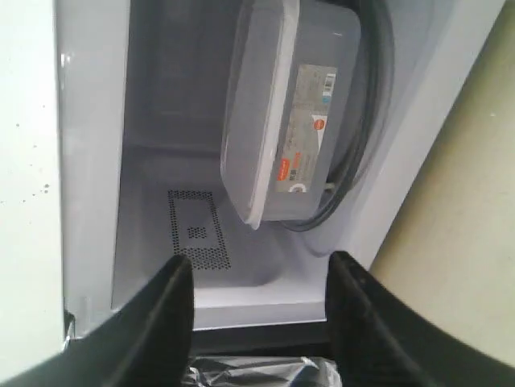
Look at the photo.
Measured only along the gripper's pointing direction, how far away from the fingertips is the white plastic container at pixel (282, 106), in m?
It's 0.185 meters.
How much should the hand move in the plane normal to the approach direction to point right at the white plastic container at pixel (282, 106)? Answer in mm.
Move the gripper 19 millimeters right and 21 millimeters up.
